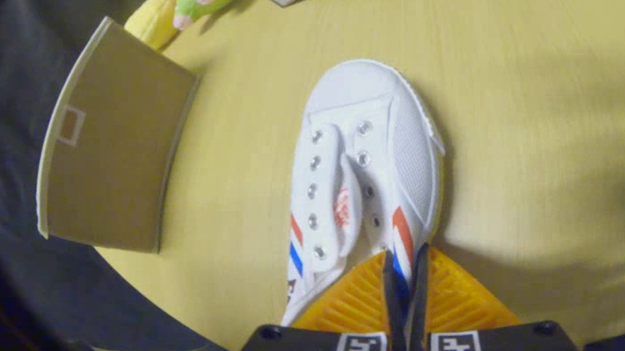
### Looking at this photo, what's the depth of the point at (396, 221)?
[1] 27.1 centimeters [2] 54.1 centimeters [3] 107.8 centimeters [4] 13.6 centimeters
4

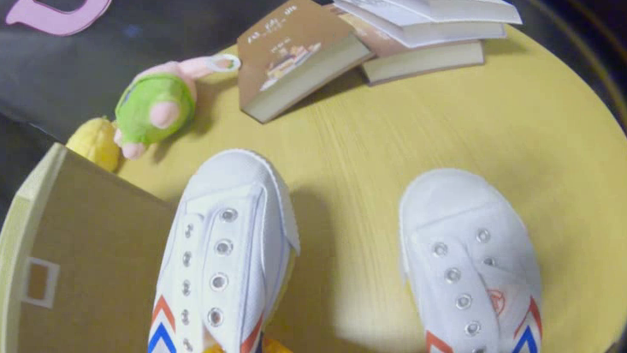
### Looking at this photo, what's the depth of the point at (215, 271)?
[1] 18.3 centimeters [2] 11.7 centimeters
2

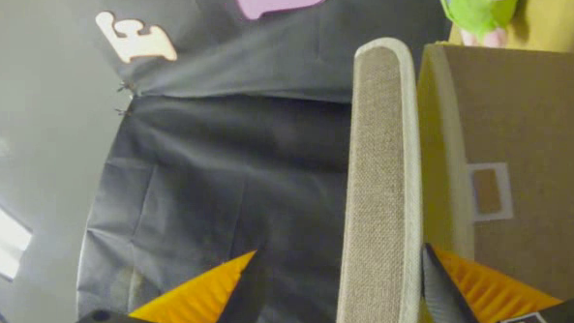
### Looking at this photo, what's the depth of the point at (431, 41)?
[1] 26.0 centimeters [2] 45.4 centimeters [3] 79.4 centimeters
3

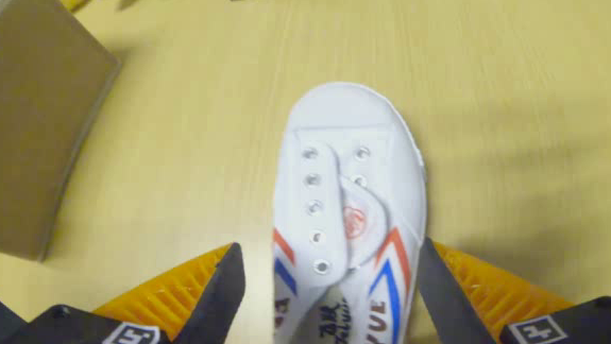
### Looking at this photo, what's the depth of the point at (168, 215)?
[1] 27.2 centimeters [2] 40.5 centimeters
1

